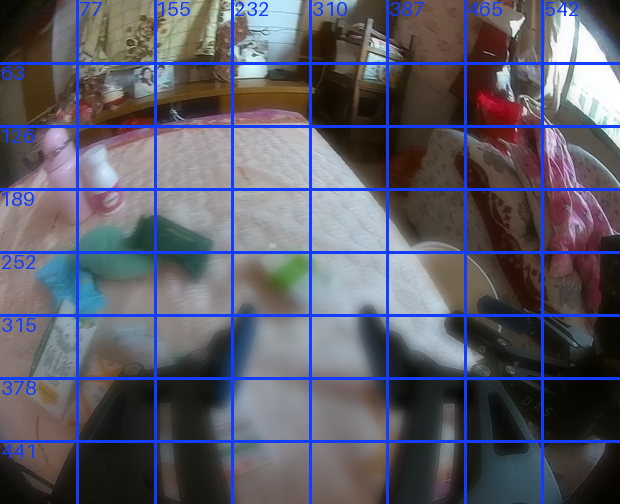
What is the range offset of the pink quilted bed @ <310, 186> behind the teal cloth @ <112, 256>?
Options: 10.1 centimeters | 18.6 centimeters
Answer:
18.6 centimeters
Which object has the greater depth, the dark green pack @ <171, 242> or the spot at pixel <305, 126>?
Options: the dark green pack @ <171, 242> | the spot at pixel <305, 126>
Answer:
the spot at pixel <305, 126>
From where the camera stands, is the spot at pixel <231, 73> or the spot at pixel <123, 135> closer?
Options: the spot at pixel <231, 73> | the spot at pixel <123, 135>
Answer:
the spot at pixel <123, 135>
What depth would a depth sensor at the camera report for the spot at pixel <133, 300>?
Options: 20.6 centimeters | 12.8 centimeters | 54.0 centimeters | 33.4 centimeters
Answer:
20.6 centimeters
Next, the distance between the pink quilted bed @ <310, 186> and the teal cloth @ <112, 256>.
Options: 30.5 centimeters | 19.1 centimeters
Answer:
30.5 centimeters
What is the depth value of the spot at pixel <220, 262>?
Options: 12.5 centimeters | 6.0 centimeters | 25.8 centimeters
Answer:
25.8 centimeters
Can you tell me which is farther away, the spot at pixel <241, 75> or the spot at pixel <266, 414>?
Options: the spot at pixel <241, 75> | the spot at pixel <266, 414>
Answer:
the spot at pixel <241, 75>
